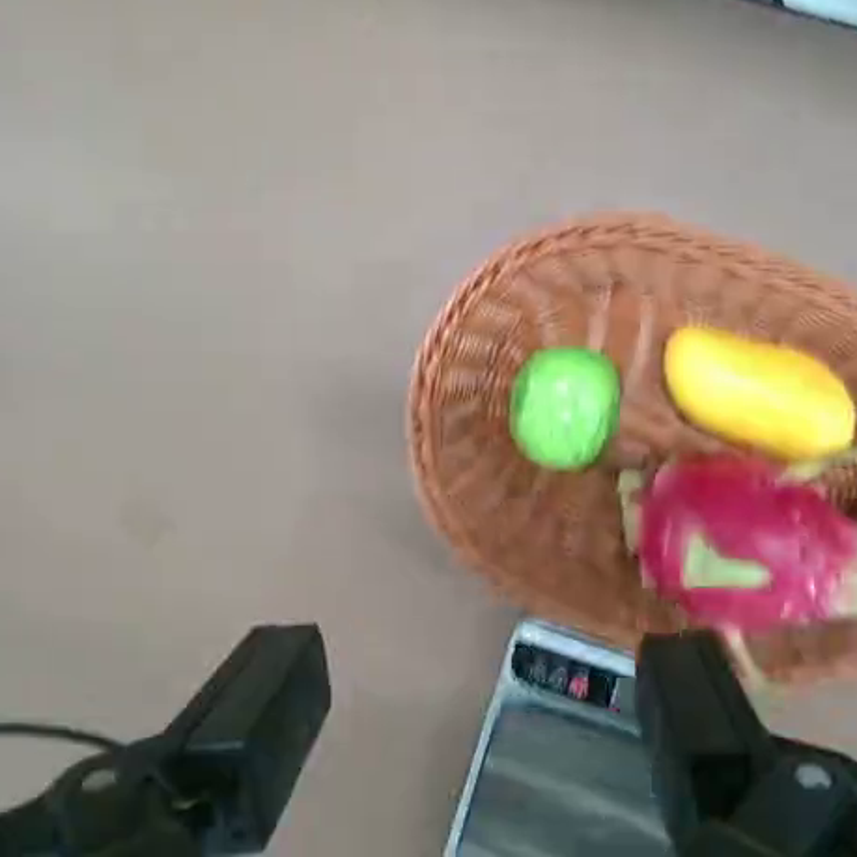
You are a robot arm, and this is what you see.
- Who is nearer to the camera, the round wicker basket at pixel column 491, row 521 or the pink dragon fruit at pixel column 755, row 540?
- The pink dragon fruit
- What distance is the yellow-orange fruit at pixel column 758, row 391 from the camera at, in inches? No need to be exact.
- 16 in
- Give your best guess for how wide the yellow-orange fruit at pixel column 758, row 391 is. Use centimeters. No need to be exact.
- 6 cm
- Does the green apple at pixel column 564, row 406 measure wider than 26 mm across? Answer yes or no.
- Yes
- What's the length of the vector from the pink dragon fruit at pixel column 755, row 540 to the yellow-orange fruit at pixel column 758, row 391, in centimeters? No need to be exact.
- 9 cm
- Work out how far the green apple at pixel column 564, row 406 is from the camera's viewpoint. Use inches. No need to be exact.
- 16 in
